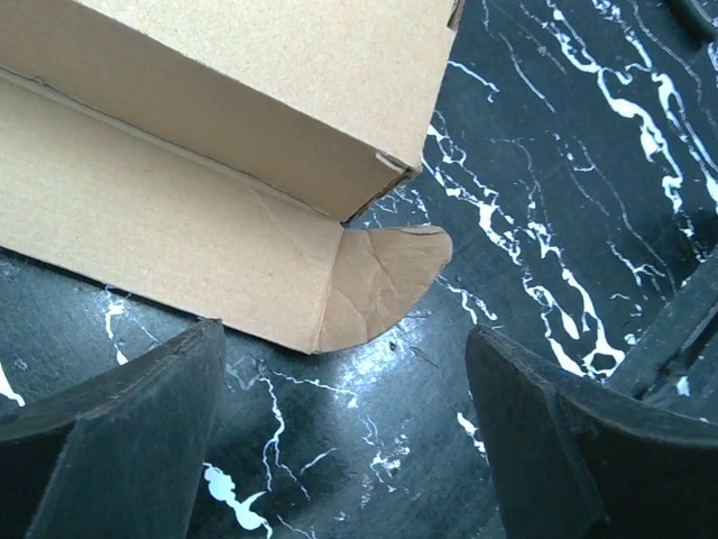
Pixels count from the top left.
The box located at (150, 139) lies roughly 0.11m from the fingertips.
